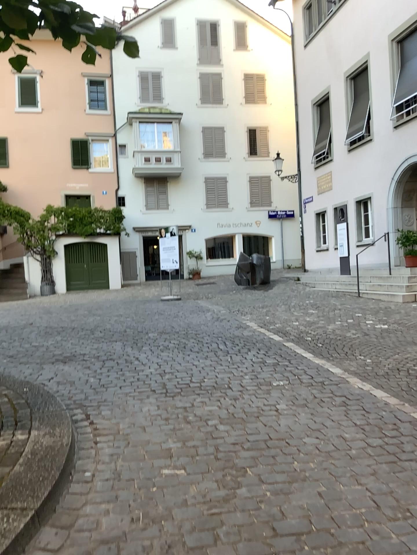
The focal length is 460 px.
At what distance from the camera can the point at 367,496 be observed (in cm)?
256

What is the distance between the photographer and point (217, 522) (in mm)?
2291

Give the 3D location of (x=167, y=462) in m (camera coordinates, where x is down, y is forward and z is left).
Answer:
(1.21, 2.92, 0.26)

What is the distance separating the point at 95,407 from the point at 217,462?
4.71 ft

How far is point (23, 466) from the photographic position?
2.65m

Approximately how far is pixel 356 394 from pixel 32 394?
2.94m

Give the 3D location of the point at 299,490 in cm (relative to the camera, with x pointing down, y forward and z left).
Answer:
(123, 260, -52)

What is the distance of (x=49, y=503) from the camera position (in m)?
2.38

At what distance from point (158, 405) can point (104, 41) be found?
2.91 meters

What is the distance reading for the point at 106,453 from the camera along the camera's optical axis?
3.03m

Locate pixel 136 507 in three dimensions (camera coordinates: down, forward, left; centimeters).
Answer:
(123, 240, 37)

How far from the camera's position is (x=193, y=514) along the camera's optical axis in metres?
2.36

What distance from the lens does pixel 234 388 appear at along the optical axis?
4523 mm

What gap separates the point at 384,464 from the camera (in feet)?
9.71

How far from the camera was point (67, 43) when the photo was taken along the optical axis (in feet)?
9.97
